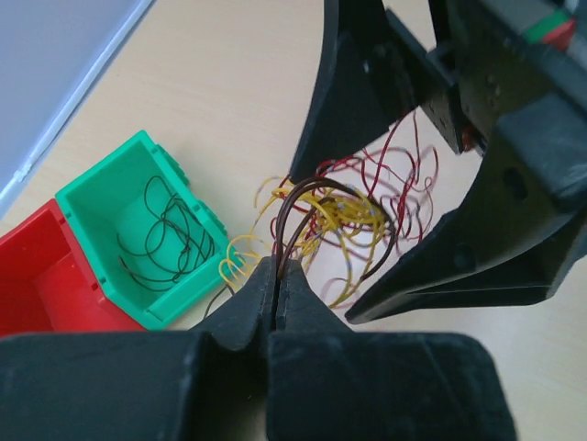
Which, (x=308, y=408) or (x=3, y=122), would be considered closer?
(x=308, y=408)

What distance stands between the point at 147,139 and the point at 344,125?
280 mm

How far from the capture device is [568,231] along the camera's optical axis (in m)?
0.093

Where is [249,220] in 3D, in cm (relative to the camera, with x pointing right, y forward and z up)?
(-5.5, 42.0, 0.7)

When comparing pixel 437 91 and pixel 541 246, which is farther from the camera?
pixel 437 91

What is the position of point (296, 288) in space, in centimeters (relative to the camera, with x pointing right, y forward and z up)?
(0.0, 10.6, -1.9)

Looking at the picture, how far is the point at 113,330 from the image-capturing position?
15.77 inches

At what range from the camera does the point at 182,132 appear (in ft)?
1.577

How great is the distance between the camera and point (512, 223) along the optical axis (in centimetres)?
8.8

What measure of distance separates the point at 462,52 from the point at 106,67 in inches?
23.39

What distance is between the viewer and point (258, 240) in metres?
0.410

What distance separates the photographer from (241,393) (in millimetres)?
56

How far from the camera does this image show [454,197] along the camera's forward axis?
38.6 centimetres

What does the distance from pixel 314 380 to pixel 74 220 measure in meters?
0.407

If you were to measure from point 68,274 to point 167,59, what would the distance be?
33.3 centimetres

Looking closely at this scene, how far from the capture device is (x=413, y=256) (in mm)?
128

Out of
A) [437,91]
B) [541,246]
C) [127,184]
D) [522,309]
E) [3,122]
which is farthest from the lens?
[3,122]
